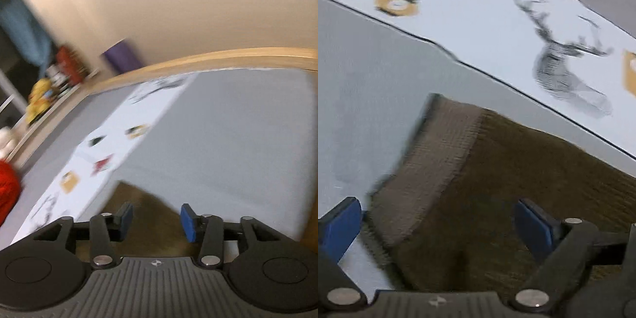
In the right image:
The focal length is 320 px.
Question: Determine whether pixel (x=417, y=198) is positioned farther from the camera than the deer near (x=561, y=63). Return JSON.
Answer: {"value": false}

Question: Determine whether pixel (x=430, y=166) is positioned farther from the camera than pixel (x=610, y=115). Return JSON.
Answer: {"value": false}

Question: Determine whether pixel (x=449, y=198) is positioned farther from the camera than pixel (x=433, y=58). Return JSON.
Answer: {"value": false}

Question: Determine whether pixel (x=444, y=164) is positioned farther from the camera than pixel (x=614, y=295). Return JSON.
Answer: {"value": true}

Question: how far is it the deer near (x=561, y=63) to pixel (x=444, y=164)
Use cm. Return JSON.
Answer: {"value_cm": 28.5}

